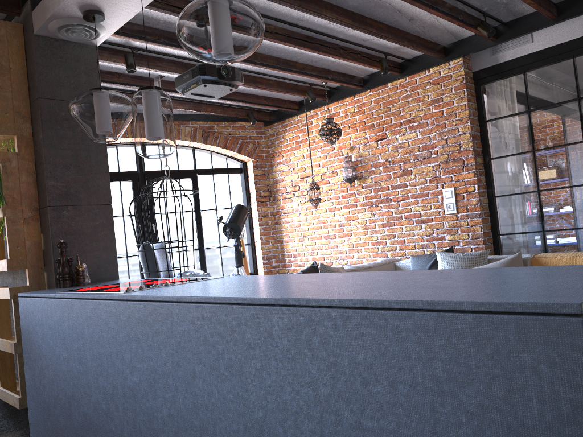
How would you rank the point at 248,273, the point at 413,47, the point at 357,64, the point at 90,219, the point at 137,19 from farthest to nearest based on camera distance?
the point at 248,273 > the point at 357,64 > the point at 413,47 > the point at 137,19 > the point at 90,219

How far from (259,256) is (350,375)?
581 cm

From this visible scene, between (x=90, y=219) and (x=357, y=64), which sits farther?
(x=357, y=64)

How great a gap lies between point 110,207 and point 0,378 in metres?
1.34

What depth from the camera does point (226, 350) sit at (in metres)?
1.49

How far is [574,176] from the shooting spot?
4.44 metres

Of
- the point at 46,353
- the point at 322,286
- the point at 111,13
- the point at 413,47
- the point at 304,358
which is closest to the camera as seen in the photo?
the point at 304,358

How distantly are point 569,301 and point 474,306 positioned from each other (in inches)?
6.2

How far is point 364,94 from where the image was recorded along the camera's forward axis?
5777 mm

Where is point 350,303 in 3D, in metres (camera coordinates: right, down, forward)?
(0.13, 0.18, 1.14)

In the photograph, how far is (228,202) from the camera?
44.3 meters

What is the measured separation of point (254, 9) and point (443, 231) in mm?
3701

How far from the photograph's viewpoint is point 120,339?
1985 millimetres

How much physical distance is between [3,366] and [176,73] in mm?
2784

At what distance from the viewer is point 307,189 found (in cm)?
606

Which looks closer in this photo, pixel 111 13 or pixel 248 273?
pixel 111 13

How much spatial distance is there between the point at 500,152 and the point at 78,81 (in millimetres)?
3782

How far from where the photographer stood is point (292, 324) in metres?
1.28

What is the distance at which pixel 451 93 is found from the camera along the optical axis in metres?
5.01

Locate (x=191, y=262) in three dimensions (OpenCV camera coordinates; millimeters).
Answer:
(-8659, 3520, 43507)

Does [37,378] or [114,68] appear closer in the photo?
[37,378]

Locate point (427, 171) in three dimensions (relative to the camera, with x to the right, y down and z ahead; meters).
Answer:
(1.42, -0.52, 5.24)

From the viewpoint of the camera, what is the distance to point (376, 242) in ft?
18.9
